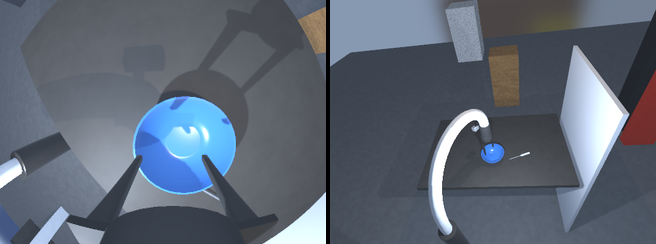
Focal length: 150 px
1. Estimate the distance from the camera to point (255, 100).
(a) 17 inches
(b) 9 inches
b
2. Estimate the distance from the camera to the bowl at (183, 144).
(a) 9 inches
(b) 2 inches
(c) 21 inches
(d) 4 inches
a
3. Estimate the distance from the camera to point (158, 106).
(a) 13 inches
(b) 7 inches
b
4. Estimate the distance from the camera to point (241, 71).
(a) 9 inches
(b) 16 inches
a
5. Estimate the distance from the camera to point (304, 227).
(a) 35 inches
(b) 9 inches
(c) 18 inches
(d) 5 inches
b
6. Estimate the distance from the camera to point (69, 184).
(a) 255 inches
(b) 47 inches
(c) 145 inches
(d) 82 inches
b
